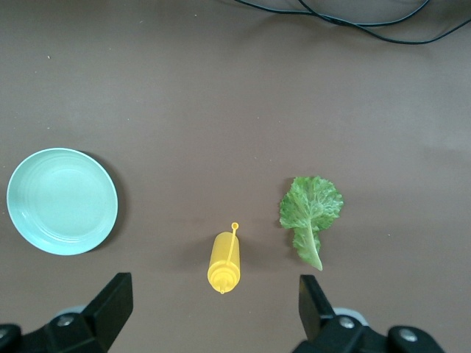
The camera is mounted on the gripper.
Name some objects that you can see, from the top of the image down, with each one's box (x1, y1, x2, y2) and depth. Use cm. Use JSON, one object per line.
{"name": "light turquoise plate", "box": [7, 148, 118, 255], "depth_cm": 53.1}
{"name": "green lettuce leaf", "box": [280, 176, 344, 271], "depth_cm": 52.8}
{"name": "yellow squeeze bottle", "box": [208, 223, 241, 294], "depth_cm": 40.0}

